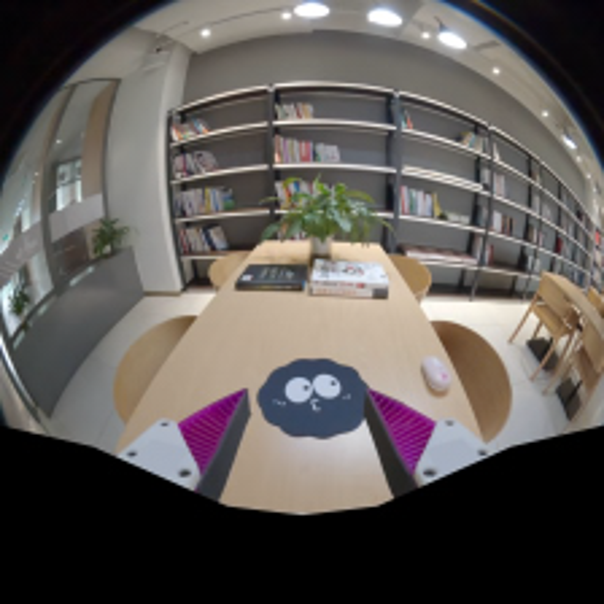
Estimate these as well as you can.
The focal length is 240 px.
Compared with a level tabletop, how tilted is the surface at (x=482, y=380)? around 76°
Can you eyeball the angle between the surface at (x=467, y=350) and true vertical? around 15°
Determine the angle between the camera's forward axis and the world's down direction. around 60°
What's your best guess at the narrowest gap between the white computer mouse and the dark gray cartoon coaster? around 0.14 m
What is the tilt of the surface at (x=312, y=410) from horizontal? around 1°
